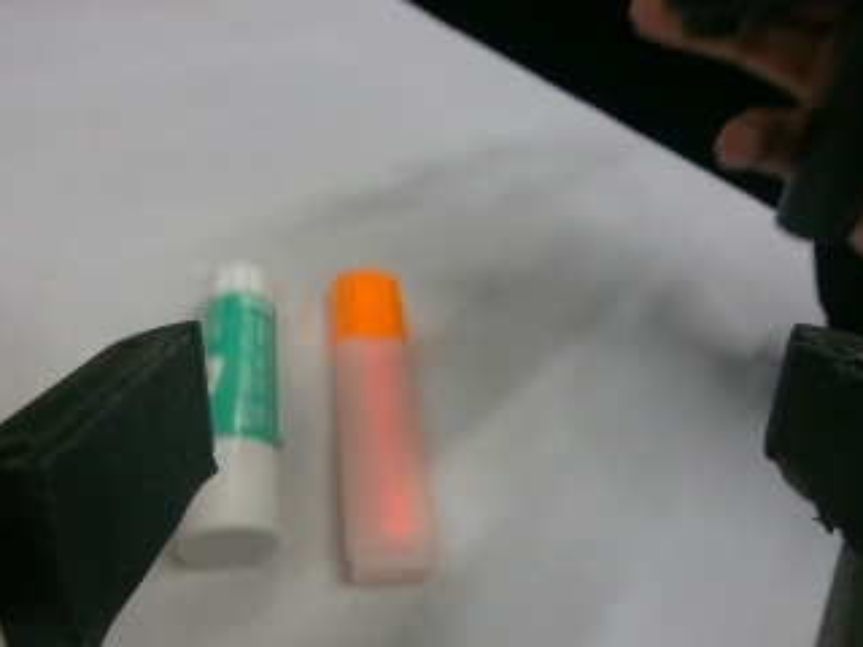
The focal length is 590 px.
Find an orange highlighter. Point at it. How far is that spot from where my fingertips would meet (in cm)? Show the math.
Where the fingertips would meet: at (483, 363), depth ≈ 11.4 cm
Orange highlighter: at (389, 510), depth ≈ 16.5 cm
Ahead = object depth − fingertip depth = 16.5 − 11.4 = 5.1 cm
Right of the fingertips ≈ -2.2 cm
Down from the fingertips ≈ 4.5 cm
Straight-line distance = √(ahead² + right² + down²) = √(5.1² + (-2.2)² + 4.5²) = 7.1 cm
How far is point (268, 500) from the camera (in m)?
0.154
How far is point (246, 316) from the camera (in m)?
0.188
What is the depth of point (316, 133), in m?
0.321
